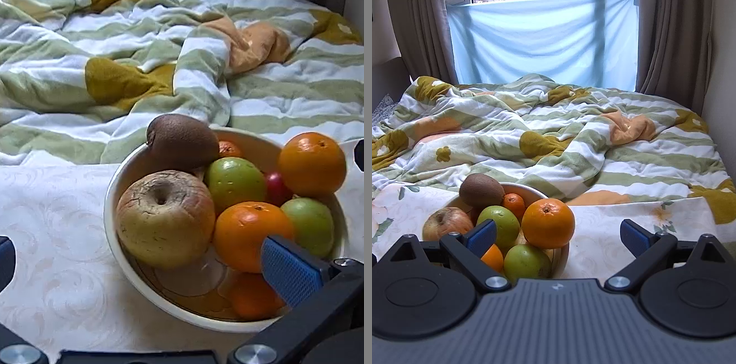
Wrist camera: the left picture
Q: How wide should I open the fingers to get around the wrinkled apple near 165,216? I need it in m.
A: 0.07
